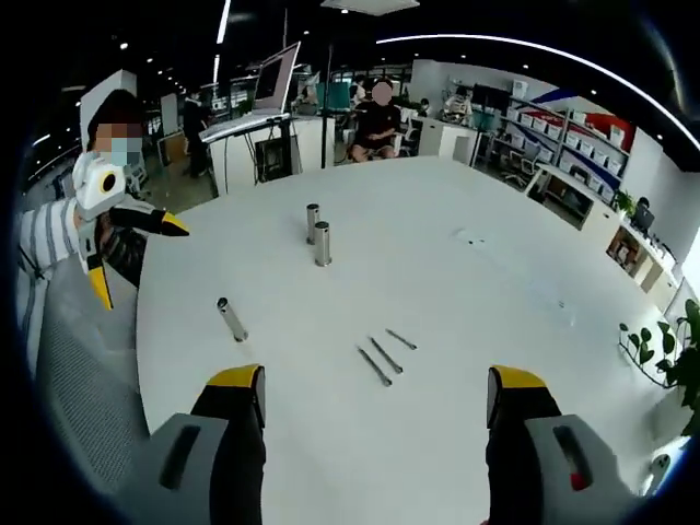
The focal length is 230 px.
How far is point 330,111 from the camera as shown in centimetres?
154.9

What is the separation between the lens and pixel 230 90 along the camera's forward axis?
9.552 feet

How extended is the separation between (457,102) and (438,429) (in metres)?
4.96

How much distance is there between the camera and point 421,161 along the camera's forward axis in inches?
32.99

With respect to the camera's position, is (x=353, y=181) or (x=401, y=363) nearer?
(x=401, y=363)

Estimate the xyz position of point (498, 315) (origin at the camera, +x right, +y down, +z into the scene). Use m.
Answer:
(0.191, 0.069, 0.291)

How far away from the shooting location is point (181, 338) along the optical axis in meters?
0.21

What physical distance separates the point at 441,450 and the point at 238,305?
0.940 feet

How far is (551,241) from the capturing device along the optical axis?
1.603ft

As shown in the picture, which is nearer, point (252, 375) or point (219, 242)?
point (252, 375)

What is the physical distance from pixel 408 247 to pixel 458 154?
12.366 feet

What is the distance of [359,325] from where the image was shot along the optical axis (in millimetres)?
266

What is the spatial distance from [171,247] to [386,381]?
1.481 feet

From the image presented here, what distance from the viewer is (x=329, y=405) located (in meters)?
0.19

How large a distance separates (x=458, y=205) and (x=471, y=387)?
0.47m

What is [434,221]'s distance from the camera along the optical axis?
0.47m

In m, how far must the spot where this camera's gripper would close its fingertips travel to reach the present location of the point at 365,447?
0.11

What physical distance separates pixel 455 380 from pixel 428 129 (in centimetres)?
364.1

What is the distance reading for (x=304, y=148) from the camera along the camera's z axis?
190.5 cm

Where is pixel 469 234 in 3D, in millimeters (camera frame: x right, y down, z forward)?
(217, -69, 446)

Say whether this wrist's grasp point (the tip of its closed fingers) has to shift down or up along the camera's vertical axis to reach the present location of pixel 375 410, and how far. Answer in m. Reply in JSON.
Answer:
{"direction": "down", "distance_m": 0.075}

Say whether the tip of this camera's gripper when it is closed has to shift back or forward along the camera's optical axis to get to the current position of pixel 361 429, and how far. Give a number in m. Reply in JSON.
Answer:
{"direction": "forward", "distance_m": 0.051}

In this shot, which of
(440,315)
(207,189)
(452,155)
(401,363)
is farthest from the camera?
(452,155)

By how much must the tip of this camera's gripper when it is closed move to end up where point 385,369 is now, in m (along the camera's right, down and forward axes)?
(0.017, 0.045, 0.101)

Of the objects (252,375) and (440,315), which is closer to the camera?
(252,375)

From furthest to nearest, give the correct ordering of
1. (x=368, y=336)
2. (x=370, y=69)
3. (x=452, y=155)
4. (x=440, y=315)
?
1. (x=370, y=69)
2. (x=452, y=155)
3. (x=440, y=315)
4. (x=368, y=336)

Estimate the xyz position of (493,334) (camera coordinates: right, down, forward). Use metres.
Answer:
(0.171, 0.088, 0.267)
